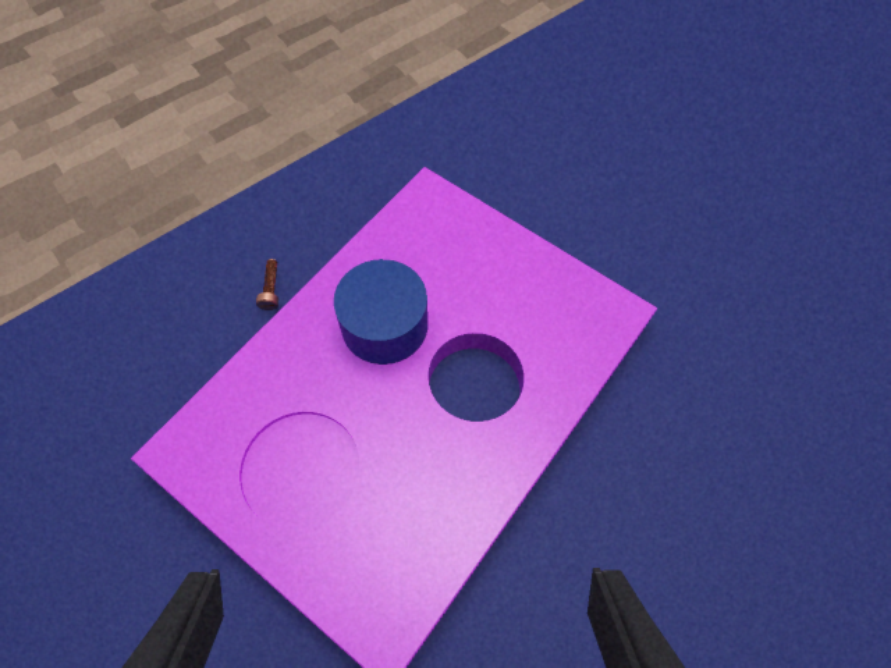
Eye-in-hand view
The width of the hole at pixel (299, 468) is 5.3 cm.
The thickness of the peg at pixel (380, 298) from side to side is 4.3 cm.
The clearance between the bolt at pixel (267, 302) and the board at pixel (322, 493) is 1.0 cm.
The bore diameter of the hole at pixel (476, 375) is 4.6 cm.
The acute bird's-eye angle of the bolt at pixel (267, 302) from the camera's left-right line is 89 degrees.
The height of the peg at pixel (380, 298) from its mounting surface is 2.6 cm.
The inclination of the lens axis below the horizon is 64 degrees.
